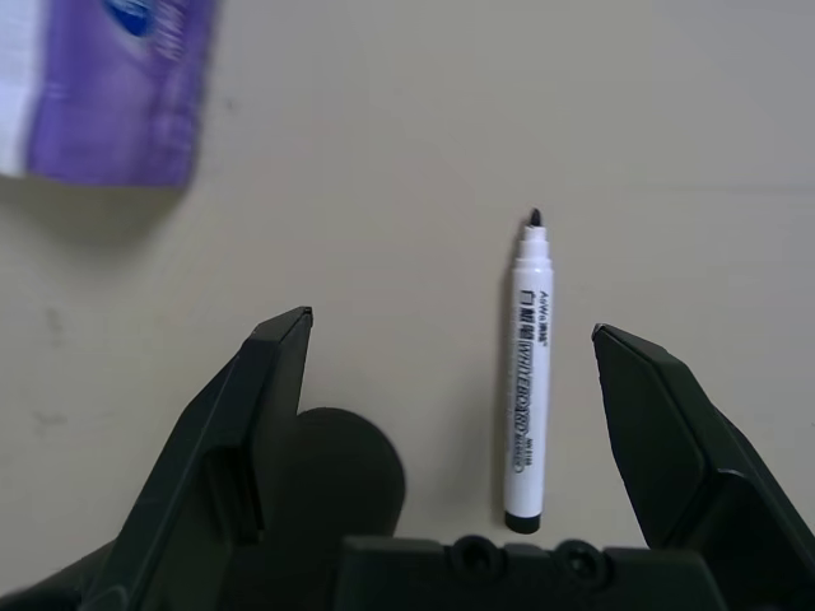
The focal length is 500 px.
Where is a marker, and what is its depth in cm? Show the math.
Pixel: (529, 381)
Endpoints: (521, 532), (534, 210)
Size in pixels = sqrt((534 - 521)^2 + (532 - 210)^2) = 322 px
True size ≈ 12.1 cm
Distance from the camera = focal length * true size / size in pixels = 500 * 12.1 / 322 = 18.8 cm
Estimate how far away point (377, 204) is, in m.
0.192
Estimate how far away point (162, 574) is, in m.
0.061
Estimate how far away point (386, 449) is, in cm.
20.6
